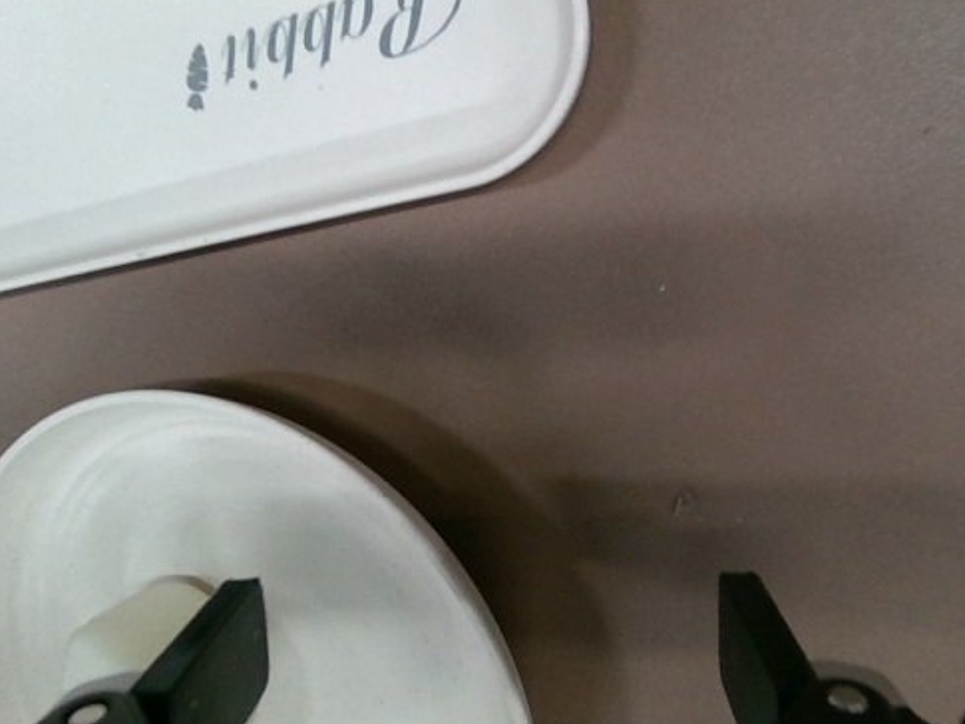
in-plane offset from the tool axis to the tray at (142, 8)	0.099 m to the left, then 0.136 m up
sideways alignment to the bun at (142, 611)	0.108 m to the left
the plate at (301, 565) L/R of the gripper	Left
